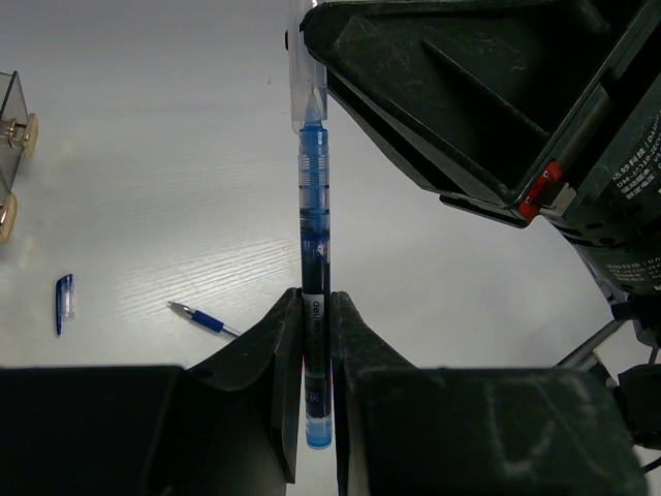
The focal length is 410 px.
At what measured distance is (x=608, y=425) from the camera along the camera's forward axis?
0.103 feet

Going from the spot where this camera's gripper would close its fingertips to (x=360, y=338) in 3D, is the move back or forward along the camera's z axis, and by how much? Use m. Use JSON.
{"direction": "back", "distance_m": 0.054}

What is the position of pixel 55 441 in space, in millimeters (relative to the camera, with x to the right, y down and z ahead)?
(-21, 14, 31)

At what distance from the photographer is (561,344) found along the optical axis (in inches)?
23.23

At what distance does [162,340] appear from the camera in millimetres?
354

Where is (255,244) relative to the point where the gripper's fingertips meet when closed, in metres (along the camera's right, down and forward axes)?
(-0.078, -0.026, 0.285)

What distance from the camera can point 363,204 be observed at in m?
0.528

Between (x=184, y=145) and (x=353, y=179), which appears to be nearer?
(x=184, y=145)

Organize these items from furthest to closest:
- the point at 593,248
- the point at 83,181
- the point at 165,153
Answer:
the point at 165,153 → the point at 83,181 → the point at 593,248

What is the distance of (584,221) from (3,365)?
1.269 feet

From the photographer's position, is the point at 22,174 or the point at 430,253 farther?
the point at 430,253

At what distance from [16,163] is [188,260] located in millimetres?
168

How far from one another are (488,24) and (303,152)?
0.225ft

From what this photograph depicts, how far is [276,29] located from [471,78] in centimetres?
57.4

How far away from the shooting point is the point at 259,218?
1.477 ft

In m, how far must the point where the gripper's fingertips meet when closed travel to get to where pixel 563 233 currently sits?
0.124

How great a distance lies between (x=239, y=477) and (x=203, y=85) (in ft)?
1.699

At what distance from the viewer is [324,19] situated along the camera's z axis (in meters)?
0.109

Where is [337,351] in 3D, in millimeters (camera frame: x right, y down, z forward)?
(1, 21, 88)

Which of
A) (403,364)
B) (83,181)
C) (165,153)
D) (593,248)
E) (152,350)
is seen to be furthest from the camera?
(165,153)

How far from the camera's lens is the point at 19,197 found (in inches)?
13.79

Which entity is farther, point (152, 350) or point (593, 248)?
point (152, 350)

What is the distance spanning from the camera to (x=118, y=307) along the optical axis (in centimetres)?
34.9

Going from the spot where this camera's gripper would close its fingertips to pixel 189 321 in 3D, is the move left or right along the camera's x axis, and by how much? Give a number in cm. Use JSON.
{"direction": "left", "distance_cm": 12.6}

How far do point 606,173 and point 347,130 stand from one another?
47.2cm

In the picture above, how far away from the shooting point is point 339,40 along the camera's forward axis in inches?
4.35

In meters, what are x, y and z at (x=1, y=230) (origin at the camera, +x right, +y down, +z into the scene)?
(-0.250, -0.017, 0.301)
